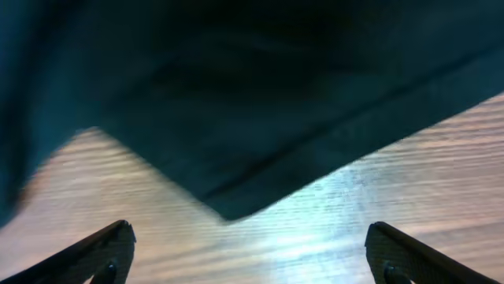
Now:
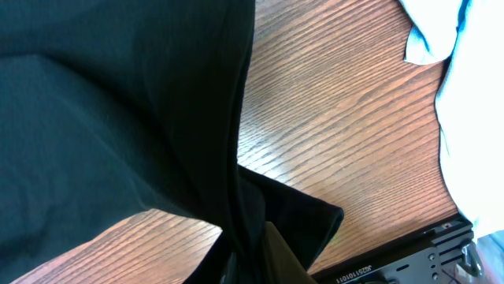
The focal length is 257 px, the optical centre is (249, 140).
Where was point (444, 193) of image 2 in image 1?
out of view
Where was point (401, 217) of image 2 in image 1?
out of view
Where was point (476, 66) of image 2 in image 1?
out of view
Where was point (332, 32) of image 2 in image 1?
out of view
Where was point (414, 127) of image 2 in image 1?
out of view
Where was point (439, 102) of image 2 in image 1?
out of view
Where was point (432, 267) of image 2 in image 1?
out of view
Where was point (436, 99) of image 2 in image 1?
out of view
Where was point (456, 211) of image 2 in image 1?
out of view
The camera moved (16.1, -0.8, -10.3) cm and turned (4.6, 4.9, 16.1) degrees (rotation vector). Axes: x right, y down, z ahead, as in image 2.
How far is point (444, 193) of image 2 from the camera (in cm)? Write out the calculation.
In image 1: out of view, so can't triangulate
Depth ≈ 29.7 cm
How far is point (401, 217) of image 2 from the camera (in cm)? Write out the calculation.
In image 1: out of view, so can't triangulate
Depth ≈ 30.4 cm
